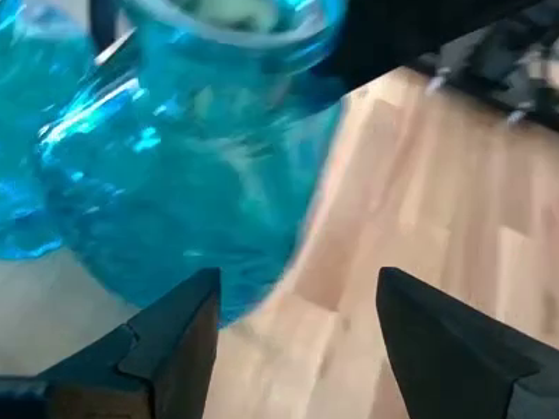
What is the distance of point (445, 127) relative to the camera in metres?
0.540

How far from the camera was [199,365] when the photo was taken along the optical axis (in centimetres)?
8.2

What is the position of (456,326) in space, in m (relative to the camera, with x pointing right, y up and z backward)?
(0.029, -0.019, -0.076)

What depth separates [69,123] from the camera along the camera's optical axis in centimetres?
10.4

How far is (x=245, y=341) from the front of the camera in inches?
12.97

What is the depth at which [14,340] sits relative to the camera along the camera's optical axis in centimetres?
15.7

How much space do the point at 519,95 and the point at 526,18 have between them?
3.76 inches

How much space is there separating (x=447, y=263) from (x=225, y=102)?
0.372 meters

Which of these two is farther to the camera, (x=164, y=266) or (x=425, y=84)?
(x=425, y=84)

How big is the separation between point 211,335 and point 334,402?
258 mm

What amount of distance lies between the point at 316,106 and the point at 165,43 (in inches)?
1.82

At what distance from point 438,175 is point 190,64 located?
44.1 cm

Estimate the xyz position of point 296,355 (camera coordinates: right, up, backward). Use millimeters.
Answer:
(12, -107, -333)

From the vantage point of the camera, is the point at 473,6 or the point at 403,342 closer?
the point at 403,342

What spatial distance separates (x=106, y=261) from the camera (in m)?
0.129

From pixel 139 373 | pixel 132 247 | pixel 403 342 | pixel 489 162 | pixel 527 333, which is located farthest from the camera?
pixel 489 162

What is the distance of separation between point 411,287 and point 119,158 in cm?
7.0

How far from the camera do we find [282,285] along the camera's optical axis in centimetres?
36.4

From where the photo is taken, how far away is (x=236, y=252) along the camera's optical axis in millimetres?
108

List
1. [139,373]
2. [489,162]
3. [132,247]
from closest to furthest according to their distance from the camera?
[139,373], [132,247], [489,162]

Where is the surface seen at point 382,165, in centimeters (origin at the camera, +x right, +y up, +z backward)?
(10.6, 4.6, -47.5)

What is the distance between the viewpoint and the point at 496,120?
0.573 m

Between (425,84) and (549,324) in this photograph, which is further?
(425,84)
